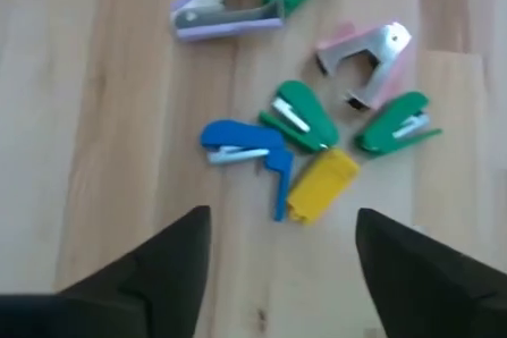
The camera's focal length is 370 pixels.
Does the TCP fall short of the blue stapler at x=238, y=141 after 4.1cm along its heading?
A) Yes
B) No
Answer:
A) Yes
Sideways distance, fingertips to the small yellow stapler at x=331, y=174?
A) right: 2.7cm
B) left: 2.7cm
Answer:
A) right: 2.7cm
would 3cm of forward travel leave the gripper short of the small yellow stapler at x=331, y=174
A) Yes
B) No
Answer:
A) Yes
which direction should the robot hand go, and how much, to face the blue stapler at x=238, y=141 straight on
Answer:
left: 1.6cm, then up: 0.2cm
